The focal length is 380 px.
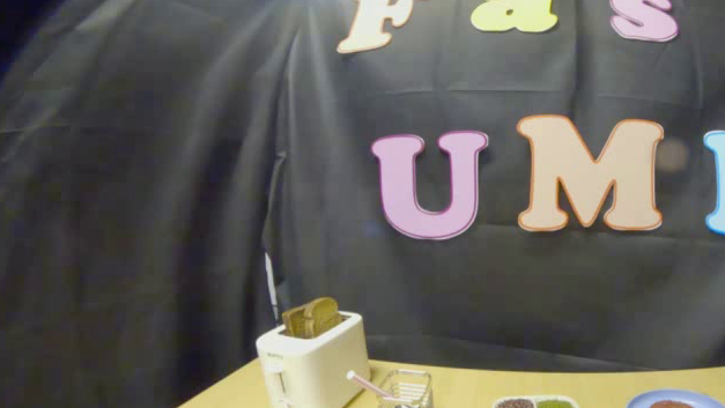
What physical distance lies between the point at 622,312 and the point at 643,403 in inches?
12.83

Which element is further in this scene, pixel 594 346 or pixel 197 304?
pixel 197 304

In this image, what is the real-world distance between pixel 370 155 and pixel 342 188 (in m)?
0.122

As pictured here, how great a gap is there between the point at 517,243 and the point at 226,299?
31.59 inches

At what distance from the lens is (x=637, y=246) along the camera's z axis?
688 mm

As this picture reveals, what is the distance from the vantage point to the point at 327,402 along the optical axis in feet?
1.818

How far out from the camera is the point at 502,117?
2.796 ft

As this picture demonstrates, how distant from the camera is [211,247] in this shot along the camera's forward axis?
3.284 feet

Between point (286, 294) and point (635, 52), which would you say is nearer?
point (635, 52)

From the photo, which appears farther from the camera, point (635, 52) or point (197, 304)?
point (197, 304)

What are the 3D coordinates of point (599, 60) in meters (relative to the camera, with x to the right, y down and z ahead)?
(0.535, -0.458, 0.770)

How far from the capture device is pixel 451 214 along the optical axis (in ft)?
2.927

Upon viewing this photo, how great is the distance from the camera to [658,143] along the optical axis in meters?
0.691

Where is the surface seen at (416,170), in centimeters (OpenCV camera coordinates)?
(13.1, -9.5, 94.1)

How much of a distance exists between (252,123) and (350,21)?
449mm

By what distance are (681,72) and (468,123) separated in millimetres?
590

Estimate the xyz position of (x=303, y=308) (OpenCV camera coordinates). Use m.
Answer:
(-0.115, 0.204, 0.663)

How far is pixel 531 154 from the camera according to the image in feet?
2.675

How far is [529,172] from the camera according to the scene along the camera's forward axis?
0.816 m

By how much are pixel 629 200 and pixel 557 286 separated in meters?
0.292

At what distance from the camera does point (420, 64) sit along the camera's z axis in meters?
0.961
